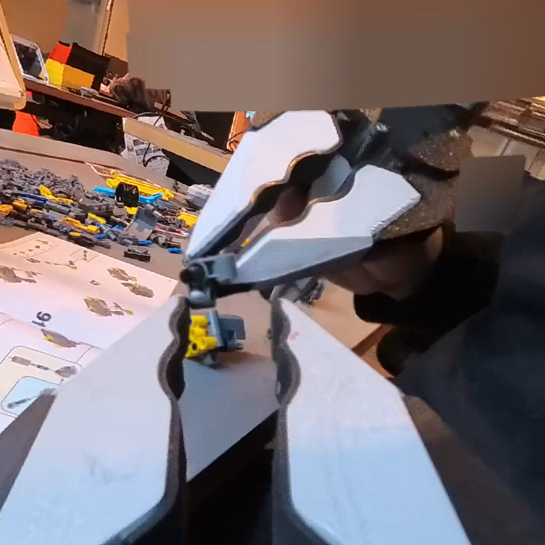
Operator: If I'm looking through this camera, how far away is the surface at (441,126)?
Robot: 0.237 metres
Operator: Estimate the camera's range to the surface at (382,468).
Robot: 0.076 metres
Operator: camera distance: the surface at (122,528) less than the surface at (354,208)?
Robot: yep
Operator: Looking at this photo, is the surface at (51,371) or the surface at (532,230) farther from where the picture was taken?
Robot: the surface at (532,230)
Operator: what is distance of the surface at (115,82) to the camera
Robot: 3.634 metres
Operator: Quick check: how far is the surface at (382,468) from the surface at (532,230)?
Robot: 0.167 metres
